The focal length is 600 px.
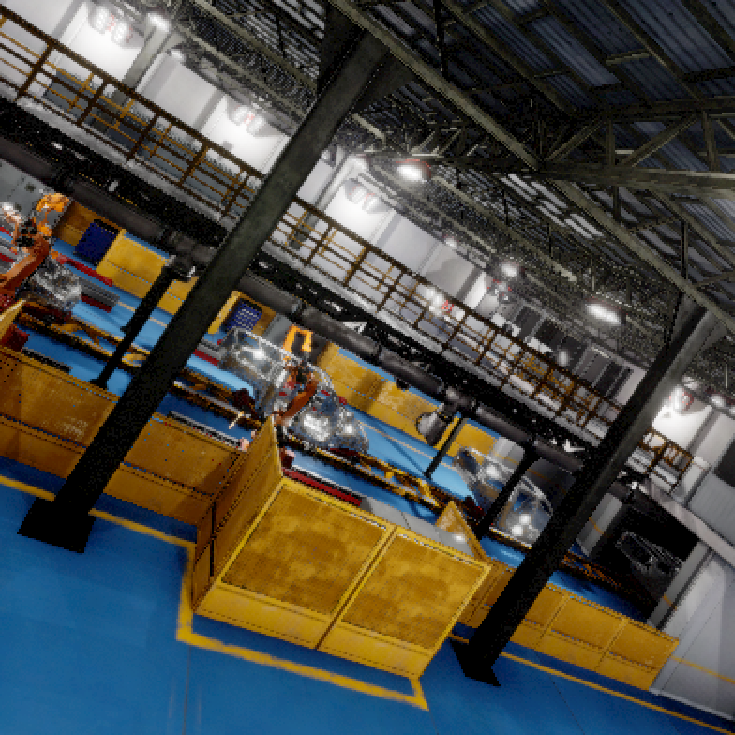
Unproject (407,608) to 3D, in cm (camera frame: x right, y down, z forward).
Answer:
(73, 376, 1019)

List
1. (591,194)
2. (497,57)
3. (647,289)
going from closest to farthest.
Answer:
(497,57) < (591,194) < (647,289)

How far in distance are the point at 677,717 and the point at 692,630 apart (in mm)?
1994

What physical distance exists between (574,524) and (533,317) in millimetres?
34735

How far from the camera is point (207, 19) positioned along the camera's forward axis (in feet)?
71.6

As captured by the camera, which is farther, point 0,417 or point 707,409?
point 707,409

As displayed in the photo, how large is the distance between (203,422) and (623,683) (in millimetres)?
11857

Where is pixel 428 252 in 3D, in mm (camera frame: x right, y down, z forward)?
(4335, -8130, 40618)

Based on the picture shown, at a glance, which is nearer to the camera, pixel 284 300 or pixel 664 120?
pixel 664 120

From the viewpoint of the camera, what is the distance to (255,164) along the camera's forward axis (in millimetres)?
36402

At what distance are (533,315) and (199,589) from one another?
38435 mm

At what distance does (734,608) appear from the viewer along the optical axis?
15304 mm

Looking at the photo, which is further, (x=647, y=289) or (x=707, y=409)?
(x=707, y=409)

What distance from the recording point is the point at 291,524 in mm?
9174

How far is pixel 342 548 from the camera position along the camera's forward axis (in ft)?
31.2

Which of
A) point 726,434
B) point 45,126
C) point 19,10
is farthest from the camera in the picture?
point 19,10

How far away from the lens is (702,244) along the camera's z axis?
10886 millimetres

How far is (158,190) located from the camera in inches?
481

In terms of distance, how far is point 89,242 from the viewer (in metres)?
20.3

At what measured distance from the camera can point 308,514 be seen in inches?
361

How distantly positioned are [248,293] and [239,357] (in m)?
2.58

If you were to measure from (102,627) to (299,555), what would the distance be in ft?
8.23

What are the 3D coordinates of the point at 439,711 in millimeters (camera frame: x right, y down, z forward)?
(1242, 5373, 10315)
